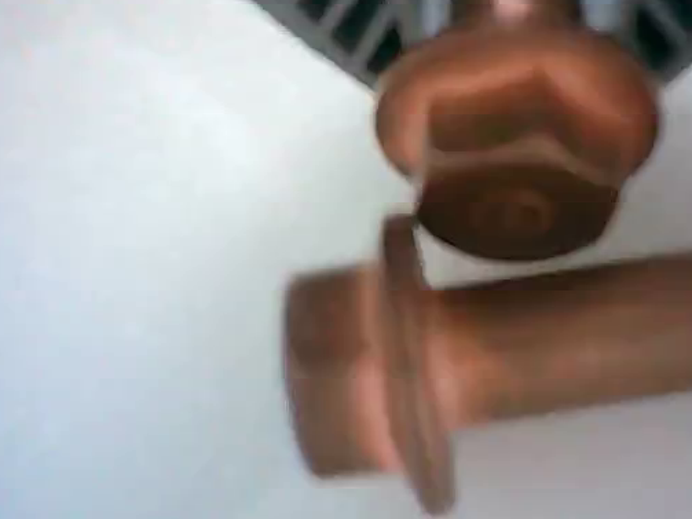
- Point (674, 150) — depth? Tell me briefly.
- Point (674, 150) sits 12.5 centimeters from the camera.
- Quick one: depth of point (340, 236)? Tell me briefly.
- The z-distance from the camera to point (340, 236) is 13.6 centimeters.
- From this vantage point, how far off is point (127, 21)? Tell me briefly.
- The distance from the camera to point (127, 21) is 11.9 centimeters.
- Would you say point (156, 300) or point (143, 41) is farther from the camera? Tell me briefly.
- When point (156, 300) and point (143, 41) are compared by camera distance, the farther is point (156, 300).
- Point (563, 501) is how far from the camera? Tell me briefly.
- Point (563, 501) appears at a camera distance of 16.6 centimeters.
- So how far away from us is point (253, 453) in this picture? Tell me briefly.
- Point (253, 453) lies at roughly 16.3 centimeters from the camera.
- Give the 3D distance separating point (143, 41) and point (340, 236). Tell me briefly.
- The actual distance between point (143, 41) and point (340, 236) is close to 5.5 centimeters.
